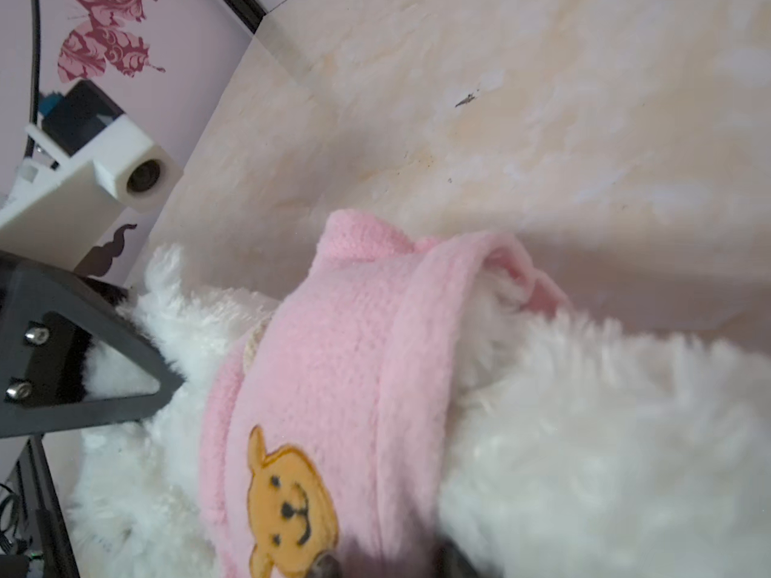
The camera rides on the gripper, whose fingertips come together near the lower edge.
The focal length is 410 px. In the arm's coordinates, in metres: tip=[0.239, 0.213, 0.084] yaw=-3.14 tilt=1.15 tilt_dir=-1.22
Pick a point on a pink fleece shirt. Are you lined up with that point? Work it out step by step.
Pink fleece shirt: pixel (324, 421)
Where the gripper would land, going straight down: (381, 568)
Gap right in the image: about -0.004 m
Gap up in the image: about 0.029 m
Image right, in the arm's axes = (cos(yaw), sin(yaw)) = (cos(-3.14), sin(-3.14)) = (-1.000, -0.002)
Image up, in the arm's axes = (-sin(yaw), cos(yaw)) = (0.002, -1.000)
Move = gap right * image right + gap up * image up = -0.004 * (-1.000, -0.002) + 0.029 * (0.002, -1.000) = (0.004, -0.029) m
Target = tip + move = (0.239, 0.213) + (0.004, -0.029) = (0.243, 0.184) m
Distance to move = sqrt(0.004^2 + (-0.029)^2) = 0.029 m
Lined up (within 0.02 m)? 0.029 >= 0.02, so no
